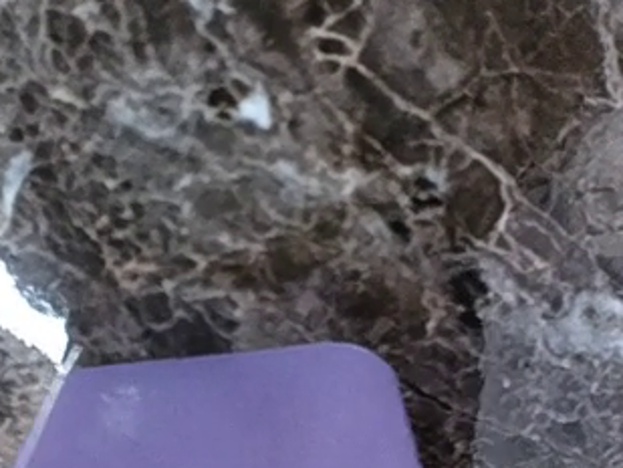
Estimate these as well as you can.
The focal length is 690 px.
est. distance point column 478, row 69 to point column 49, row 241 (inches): 2.2
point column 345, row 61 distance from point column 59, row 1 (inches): 1.4
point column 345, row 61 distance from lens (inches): 3.1
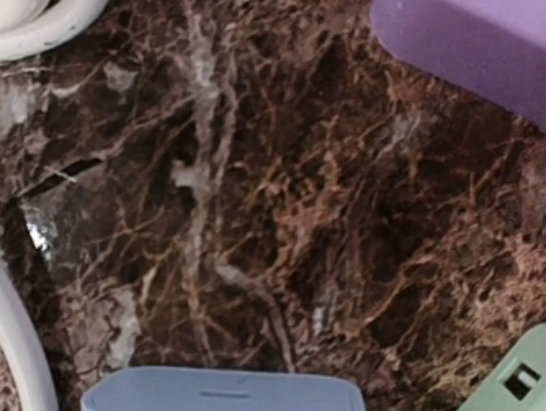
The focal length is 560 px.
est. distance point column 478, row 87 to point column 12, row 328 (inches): 3.6
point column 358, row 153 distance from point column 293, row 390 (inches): 1.6
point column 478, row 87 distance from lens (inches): 3.5
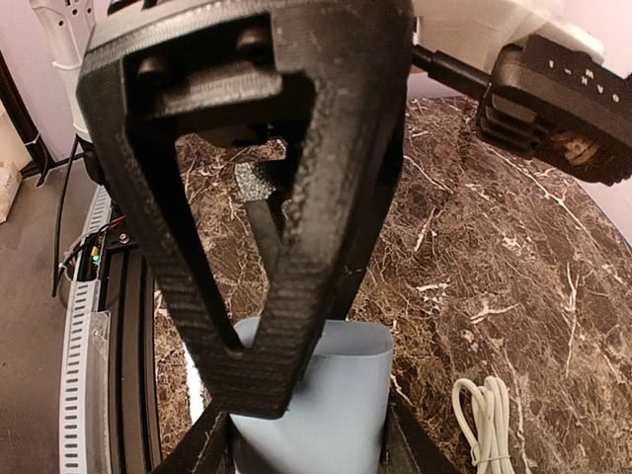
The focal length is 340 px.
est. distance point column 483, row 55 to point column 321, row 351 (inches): 3.9
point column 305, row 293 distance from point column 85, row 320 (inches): 16.0
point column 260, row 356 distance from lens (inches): 2.5
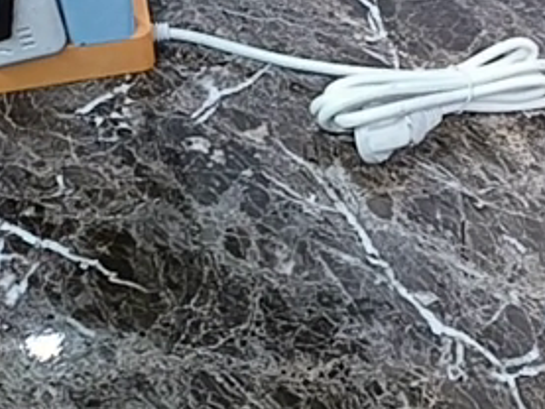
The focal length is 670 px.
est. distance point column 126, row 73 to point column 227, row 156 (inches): 3.7
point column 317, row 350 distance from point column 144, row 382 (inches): 3.4
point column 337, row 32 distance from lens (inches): 18.0
